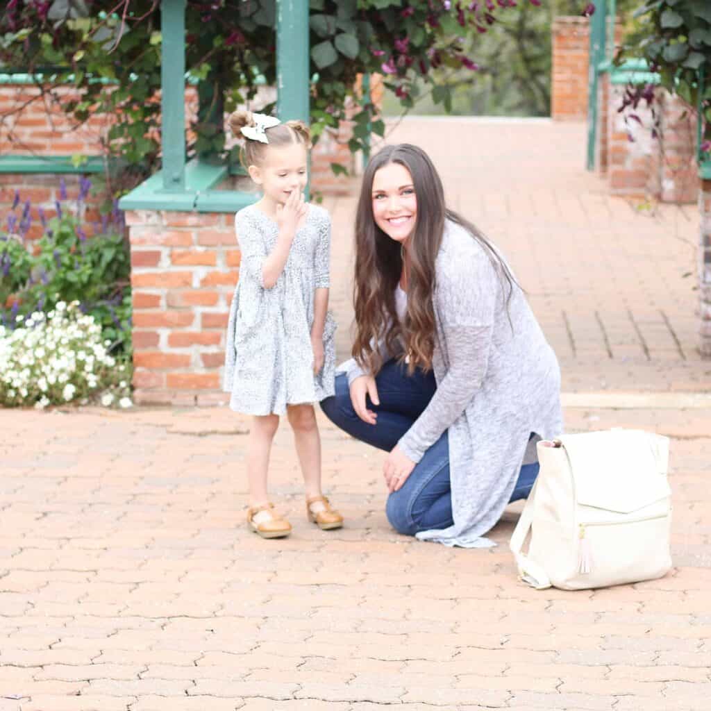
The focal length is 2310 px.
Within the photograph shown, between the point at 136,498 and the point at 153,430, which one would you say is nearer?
the point at 136,498

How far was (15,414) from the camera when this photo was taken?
9610 millimetres

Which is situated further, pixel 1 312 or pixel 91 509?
pixel 1 312

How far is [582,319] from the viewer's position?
12.6 metres

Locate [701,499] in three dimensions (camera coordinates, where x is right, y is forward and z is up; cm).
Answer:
(117, 778, -49)

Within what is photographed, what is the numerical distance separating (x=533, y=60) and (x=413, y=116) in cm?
496

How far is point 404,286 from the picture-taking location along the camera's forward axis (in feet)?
23.0

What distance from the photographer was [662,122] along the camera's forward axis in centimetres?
1860

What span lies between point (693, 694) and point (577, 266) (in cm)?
999

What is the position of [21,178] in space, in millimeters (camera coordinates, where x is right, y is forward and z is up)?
(-1665, 11506, 882)

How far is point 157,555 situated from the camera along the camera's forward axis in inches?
272

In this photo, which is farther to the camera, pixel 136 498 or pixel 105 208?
pixel 105 208

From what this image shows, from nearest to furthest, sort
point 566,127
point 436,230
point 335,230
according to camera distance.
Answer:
point 436,230 → point 335,230 → point 566,127

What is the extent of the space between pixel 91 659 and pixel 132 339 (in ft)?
14.7

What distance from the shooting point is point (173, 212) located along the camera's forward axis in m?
9.50

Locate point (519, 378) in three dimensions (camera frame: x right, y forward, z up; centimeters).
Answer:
(49, 695, -7)

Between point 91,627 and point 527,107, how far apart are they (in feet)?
110

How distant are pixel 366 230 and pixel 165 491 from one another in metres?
1.54

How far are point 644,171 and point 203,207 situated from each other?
35.2 ft

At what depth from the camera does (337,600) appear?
629 centimetres

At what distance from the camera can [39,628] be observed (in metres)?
5.97

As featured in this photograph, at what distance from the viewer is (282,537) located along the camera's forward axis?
719 centimetres

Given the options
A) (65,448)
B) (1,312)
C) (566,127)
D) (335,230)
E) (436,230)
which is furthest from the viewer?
(566,127)
